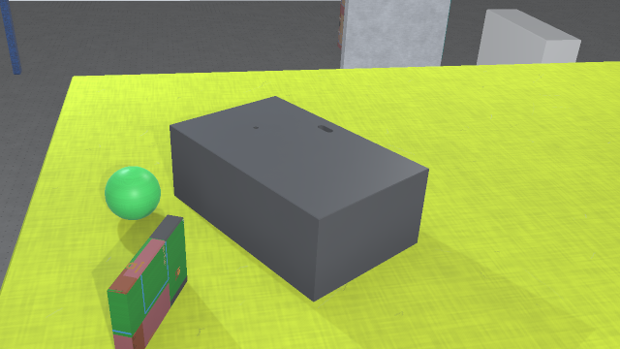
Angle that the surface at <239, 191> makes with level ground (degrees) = 90
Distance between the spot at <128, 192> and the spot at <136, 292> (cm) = 13.7
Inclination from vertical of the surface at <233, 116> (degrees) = 90
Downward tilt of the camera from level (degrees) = 29
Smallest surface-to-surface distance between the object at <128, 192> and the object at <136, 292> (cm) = 6.9
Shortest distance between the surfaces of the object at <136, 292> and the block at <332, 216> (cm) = 5.4
